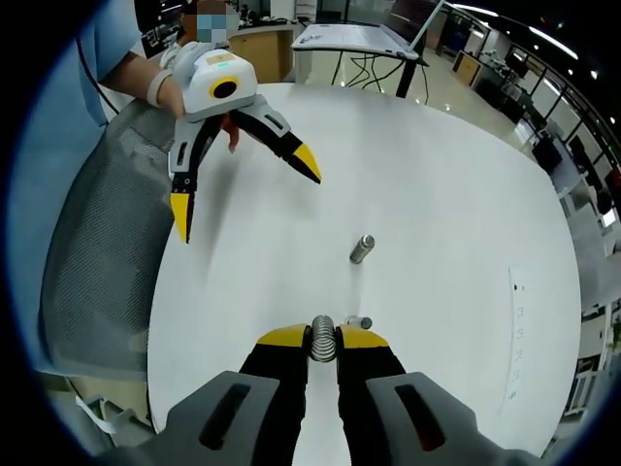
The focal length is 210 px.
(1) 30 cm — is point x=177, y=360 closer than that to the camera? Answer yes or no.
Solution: yes
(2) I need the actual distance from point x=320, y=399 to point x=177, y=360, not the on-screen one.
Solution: approx. 18.2 cm
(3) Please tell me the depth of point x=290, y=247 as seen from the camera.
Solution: approx. 24.7 cm
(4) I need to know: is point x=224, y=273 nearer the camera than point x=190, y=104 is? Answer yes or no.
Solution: no
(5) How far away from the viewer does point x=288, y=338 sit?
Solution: approx. 9.2 cm
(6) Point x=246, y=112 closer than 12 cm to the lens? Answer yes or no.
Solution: no
